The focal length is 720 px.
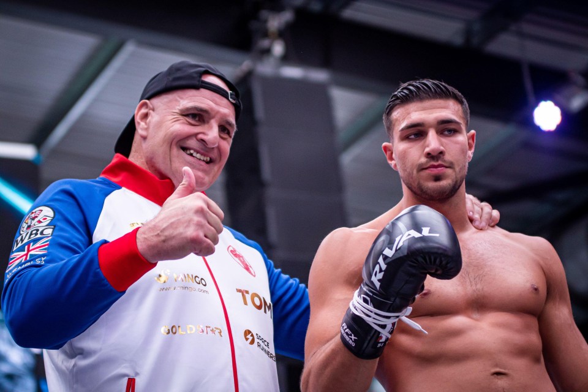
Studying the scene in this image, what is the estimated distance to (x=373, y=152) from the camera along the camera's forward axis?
8.30m

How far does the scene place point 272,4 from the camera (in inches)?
219

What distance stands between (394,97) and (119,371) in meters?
1.29

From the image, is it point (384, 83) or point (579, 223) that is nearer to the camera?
point (384, 83)

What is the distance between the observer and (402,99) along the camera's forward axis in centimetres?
250

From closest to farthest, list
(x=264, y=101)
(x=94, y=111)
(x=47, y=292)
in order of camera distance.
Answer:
(x=47, y=292), (x=264, y=101), (x=94, y=111)

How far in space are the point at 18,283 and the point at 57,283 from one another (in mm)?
143

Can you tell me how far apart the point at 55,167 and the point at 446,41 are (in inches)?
185

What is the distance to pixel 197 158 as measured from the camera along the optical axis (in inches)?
94.7

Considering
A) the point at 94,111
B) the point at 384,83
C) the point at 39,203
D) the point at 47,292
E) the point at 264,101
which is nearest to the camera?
the point at 47,292

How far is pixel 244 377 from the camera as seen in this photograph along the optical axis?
2152mm

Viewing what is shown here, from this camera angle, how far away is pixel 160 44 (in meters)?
5.56

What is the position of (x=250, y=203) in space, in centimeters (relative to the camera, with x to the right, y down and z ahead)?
(-31, 5, 512)

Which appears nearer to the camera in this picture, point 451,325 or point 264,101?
point 451,325

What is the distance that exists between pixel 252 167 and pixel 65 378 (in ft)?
10.5

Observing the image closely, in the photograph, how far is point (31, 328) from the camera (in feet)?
6.01

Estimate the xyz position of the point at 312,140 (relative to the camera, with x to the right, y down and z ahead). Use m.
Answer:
(0.13, -0.40, 5.20)

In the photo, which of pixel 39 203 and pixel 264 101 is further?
pixel 264 101

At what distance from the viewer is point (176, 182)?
2430 millimetres

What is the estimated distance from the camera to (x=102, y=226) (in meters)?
2.16

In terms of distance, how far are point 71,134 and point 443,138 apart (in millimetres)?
6217

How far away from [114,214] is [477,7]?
4.91 meters

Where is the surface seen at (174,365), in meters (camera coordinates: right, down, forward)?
(-0.34, 0.48, 2.04)
